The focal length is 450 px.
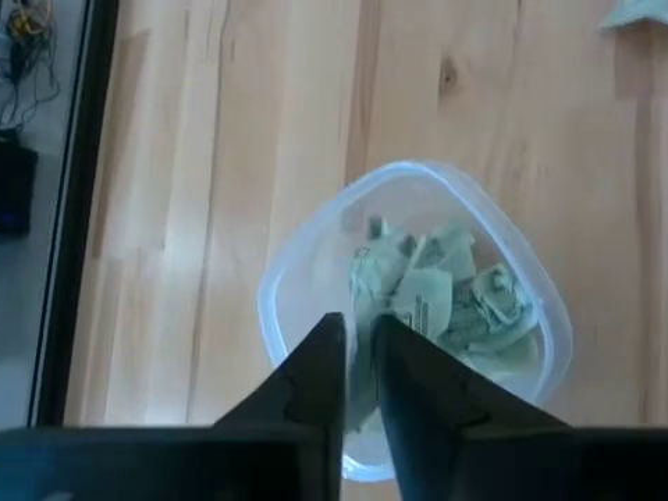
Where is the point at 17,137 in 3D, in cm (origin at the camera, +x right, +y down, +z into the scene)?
(-170.2, -61.0, 234.7)

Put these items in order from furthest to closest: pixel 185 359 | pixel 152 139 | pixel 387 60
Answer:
pixel 152 139, pixel 185 359, pixel 387 60

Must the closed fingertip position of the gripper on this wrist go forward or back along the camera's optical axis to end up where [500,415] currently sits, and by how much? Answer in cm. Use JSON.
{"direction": "back", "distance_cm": 4.8}

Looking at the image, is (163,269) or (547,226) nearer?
(547,226)

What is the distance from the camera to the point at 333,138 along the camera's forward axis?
0.223 m

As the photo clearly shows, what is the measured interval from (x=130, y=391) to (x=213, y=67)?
0.703 ft

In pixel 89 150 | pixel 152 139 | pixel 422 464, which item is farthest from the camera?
pixel 89 150

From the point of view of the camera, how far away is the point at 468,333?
5.98 inches

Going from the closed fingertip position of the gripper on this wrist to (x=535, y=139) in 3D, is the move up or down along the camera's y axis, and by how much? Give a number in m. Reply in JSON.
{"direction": "up", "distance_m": 0.062}

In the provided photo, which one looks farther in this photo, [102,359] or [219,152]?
[102,359]

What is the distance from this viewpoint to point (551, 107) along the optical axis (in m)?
0.170

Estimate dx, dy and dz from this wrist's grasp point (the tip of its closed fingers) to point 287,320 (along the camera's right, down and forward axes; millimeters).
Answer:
(-22, 4, 45)

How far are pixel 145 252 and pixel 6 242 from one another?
2.474m

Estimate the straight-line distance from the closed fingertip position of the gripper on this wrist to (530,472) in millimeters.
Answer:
68

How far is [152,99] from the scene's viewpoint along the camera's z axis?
12.25 inches

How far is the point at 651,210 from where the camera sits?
0.150 meters

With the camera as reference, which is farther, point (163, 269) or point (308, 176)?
point (163, 269)

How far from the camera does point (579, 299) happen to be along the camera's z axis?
0.517ft

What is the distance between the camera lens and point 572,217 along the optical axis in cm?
16.2

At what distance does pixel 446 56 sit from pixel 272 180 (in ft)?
0.341

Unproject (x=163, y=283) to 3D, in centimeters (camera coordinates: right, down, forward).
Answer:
(-10.8, 2.1, 28.1)

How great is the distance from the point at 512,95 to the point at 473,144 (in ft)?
0.075

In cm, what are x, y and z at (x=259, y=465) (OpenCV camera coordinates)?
(-0.6, 1.7, 3.5)

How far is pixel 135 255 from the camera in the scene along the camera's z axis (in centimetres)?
30.0

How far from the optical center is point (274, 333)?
15.6 centimetres

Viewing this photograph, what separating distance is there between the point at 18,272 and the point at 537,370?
2632mm

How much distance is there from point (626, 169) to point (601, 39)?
0.049 metres
